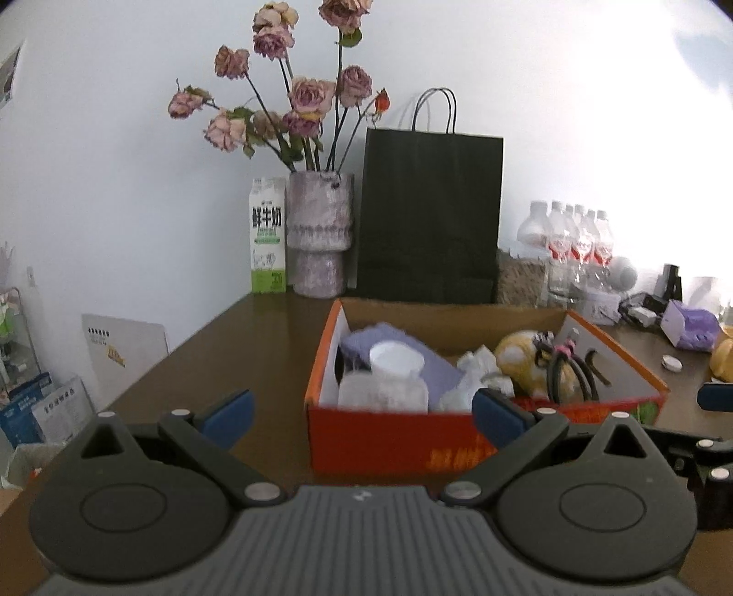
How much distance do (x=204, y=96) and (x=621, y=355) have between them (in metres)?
0.76

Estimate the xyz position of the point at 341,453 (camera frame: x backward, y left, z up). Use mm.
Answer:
(-231, 16, -105)

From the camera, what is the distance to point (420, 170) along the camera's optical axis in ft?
1.87

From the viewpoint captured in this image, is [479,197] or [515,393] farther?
[479,197]

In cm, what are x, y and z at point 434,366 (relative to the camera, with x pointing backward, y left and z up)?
(-36.9, -7.7, -6.6)

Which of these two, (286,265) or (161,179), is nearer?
(286,265)

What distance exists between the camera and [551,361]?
0.30 meters

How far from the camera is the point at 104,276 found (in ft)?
2.78

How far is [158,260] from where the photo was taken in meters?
0.81

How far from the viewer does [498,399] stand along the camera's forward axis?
0.12 metres

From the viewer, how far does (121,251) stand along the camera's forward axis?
812 mm

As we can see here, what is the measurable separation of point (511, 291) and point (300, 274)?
41.1 cm

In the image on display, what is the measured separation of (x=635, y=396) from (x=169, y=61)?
1144 millimetres

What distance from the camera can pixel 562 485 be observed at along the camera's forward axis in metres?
0.05

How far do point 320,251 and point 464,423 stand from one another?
477mm

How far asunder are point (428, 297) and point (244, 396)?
0.53 metres

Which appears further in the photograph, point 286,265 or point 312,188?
point 286,265

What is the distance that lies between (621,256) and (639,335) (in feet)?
0.77

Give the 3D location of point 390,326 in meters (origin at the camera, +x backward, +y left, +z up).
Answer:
(-0.413, -0.032, -0.024)

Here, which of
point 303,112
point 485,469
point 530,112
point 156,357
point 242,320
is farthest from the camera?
point 156,357

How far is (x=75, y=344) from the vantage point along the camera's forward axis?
3.157ft

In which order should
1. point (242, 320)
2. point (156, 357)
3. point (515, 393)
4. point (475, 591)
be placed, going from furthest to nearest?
point (156, 357)
point (242, 320)
point (515, 393)
point (475, 591)

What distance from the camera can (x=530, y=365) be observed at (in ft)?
1.08
